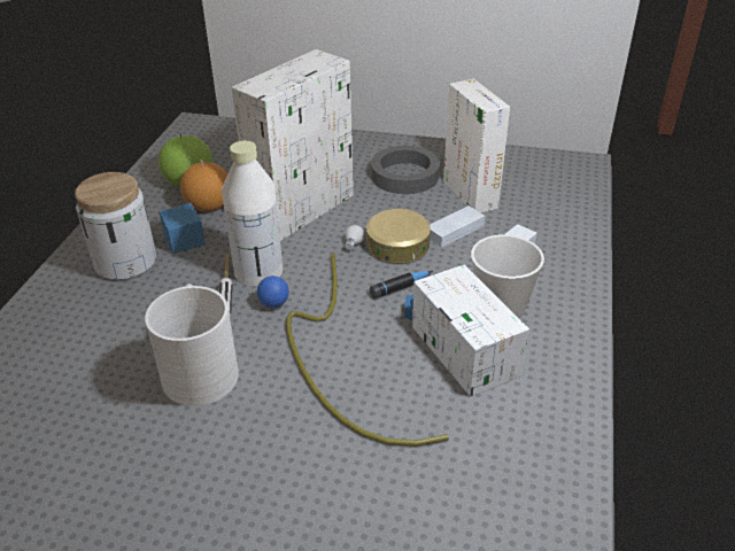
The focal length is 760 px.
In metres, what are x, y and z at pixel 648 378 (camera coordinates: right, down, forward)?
(0.628, 0.230, 1.740)

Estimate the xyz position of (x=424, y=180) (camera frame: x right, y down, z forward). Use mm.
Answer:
(84, -140, 1133)

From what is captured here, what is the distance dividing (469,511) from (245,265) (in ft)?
1.367

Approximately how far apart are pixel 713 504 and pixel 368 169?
36.86 inches

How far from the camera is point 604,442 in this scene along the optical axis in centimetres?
77.9

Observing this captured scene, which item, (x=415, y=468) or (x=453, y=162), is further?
(x=453, y=162)

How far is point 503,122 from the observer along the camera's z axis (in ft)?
3.339

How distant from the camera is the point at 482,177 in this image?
3.477 feet

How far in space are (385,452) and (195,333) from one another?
0.259 metres

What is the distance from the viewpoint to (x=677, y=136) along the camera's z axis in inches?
102.26

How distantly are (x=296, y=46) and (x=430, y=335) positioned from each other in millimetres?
763

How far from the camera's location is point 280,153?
3.205 feet

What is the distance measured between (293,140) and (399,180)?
0.203 m

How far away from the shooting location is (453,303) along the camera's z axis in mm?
837

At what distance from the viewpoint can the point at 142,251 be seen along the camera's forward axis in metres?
0.977

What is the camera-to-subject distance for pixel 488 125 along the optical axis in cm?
101.1

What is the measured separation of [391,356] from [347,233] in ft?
0.727

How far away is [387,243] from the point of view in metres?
0.989

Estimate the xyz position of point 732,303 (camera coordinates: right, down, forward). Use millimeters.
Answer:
(902, 70, 1935)
